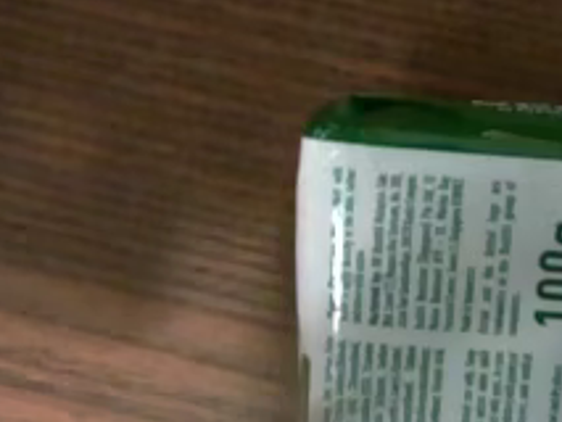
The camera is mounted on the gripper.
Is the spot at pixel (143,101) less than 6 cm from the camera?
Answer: no
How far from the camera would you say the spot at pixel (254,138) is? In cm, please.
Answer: roughly 11.8 cm
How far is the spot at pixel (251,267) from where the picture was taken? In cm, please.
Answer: roughly 12.2 cm
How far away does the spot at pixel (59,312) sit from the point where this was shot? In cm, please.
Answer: roughly 12.8 cm
